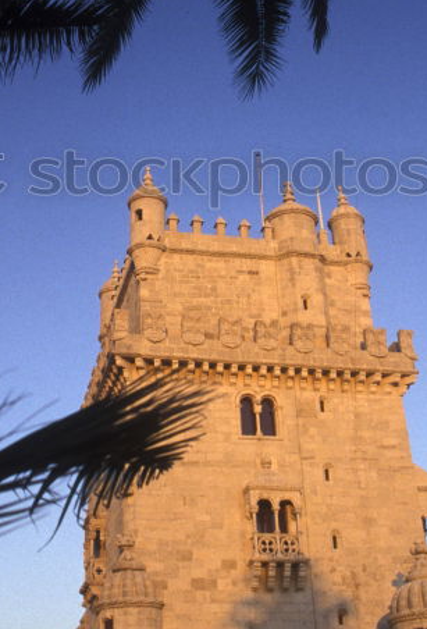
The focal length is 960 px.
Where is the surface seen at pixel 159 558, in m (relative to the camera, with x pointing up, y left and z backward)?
(-6.25, 1.42, -26.05)

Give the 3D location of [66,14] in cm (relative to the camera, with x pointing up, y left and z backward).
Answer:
(275, 136, -854)

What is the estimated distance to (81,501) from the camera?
4.41m

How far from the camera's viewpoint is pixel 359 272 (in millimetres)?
32201

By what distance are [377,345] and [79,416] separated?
27193 mm

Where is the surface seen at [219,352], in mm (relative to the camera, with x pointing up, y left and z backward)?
(-1066, -156, -28313)

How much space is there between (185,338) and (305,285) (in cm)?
473

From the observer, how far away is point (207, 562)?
86.6 ft

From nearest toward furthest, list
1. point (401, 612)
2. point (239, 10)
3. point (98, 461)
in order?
point (98, 461) < point (239, 10) < point (401, 612)

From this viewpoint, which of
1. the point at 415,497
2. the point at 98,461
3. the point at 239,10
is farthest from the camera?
the point at 415,497

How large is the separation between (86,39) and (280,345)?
2028 cm

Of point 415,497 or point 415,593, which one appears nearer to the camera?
point 415,593

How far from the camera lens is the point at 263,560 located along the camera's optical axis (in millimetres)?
26237

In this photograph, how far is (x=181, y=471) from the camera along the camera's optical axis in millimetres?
27047

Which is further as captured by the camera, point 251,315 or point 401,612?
point 251,315

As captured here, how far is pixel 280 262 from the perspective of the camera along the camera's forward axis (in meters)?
31.5

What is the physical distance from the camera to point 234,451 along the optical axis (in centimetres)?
2781

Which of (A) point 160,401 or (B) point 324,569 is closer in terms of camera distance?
(A) point 160,401

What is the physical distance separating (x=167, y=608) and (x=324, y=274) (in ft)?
38.2

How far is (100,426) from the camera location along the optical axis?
344cm

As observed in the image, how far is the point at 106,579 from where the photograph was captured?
84.2 feet

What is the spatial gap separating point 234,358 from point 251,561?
5524 mm

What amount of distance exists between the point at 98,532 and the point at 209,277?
8583mm
